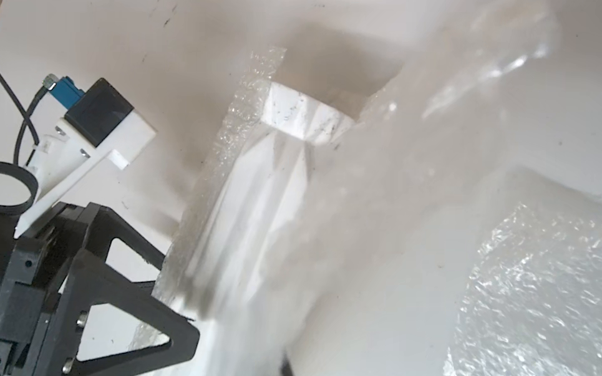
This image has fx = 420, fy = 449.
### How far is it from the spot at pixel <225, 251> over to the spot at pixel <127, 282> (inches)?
3.1 inches

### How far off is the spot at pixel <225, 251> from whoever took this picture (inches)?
11.4 inches

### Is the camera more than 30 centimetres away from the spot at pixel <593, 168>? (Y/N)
N

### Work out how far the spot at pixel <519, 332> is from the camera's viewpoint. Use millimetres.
262 millimetres

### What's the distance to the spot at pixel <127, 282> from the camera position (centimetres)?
22.5 centimetres

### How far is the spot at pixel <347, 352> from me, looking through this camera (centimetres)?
29.8 centimetres

